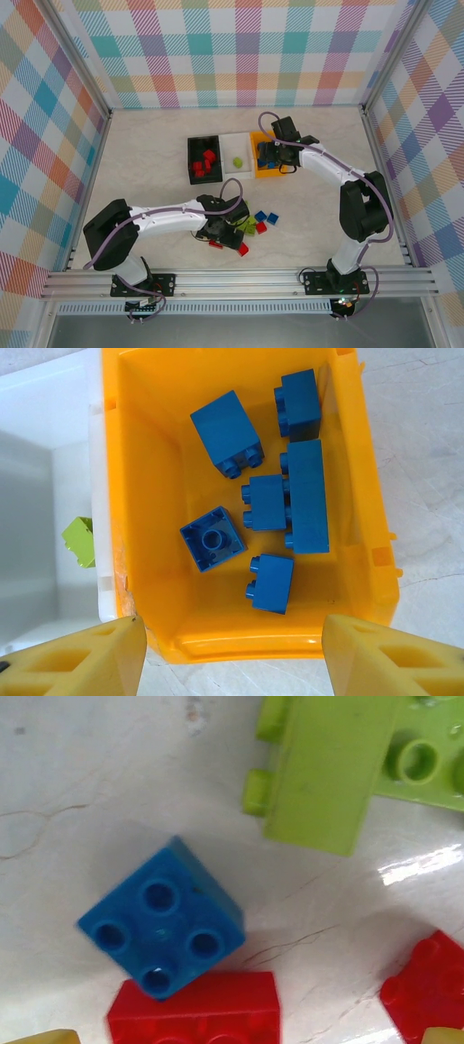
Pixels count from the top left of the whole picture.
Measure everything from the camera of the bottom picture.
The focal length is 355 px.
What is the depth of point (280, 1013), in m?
0.10
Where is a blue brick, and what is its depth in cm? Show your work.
Location: (162, 917)
Opposite edges: (125, 878), (205, 971)
Size in pixels = sqrt((205 - 125)**2 + (971 - 878)**2) = 123 px
True size ~ 3.0 cm
Distance = focal length * true size / size in pixels = 355 * 3.0 / 123 = 8.7 cm
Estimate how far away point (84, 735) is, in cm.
8.9
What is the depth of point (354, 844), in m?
0.07
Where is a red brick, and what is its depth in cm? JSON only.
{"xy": [198, 1034], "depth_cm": 9.8}
